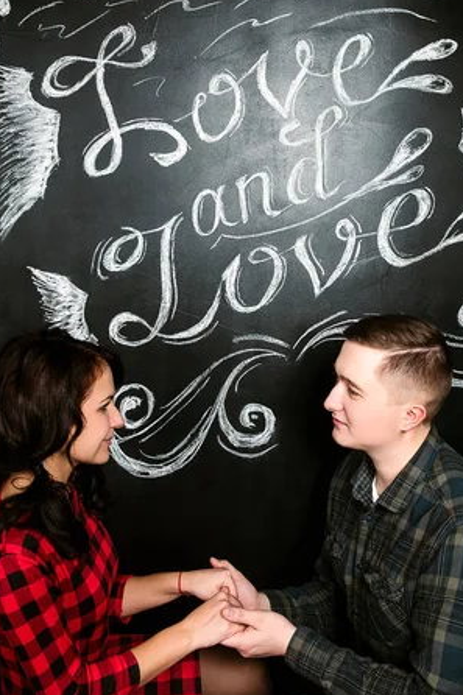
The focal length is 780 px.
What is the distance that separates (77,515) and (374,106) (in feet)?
5.07

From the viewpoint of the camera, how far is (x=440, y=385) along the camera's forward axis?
77.3 inches

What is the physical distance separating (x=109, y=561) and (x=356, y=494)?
26.5 inches

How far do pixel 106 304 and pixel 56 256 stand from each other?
9.0 inches

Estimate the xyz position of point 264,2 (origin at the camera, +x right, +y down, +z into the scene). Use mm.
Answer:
(105, -1107, 2461)

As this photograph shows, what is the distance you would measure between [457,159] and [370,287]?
1.61 feet

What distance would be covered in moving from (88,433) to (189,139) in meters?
1.09

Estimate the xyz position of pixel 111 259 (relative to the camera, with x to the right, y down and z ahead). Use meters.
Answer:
(-0.40, -0.29, 2.57)

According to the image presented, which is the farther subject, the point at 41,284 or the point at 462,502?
the point at 41,284

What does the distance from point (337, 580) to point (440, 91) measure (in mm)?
1532

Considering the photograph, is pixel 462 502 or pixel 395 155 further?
pixel 395 155

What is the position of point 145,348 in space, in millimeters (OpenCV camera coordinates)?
(-287, 2, 2616)

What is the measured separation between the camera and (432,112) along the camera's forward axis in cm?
247

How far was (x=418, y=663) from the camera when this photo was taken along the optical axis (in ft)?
5.81

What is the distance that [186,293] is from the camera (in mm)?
2582

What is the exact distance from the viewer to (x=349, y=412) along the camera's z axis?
6.53ft

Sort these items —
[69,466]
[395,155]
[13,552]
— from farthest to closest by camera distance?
1. [395,155]
2. [69,466]
3. [13,552]

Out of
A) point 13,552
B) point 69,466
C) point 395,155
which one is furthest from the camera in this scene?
point 395,155

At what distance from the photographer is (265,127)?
2.50 metres

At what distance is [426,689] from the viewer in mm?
1736

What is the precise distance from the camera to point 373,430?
1968mm

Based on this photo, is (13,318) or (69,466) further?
(13,318)

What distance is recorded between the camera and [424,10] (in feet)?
8.03
